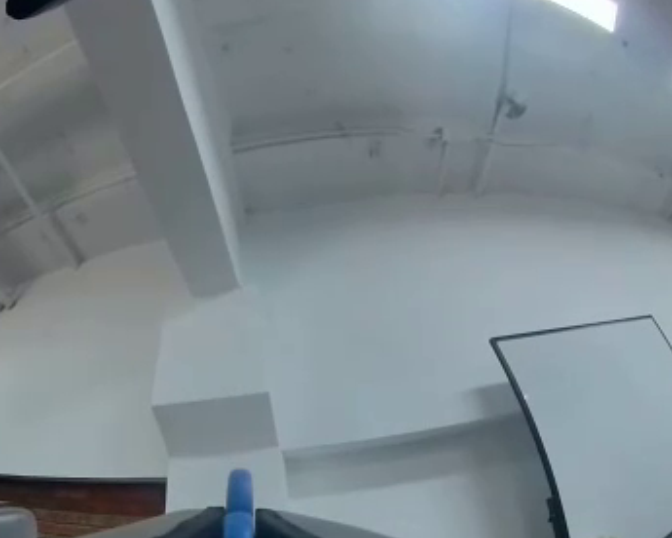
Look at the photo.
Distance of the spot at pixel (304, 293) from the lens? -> 1.440 m
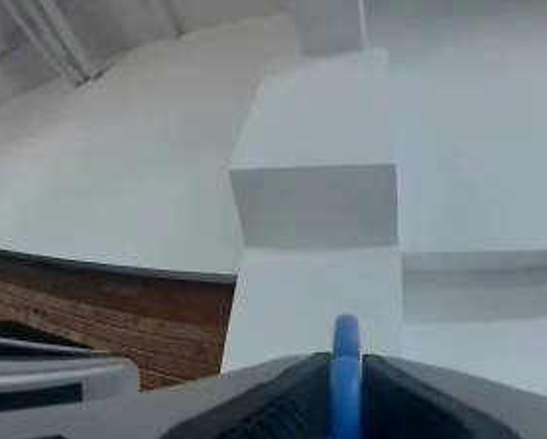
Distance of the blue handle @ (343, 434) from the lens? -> 0.089 m
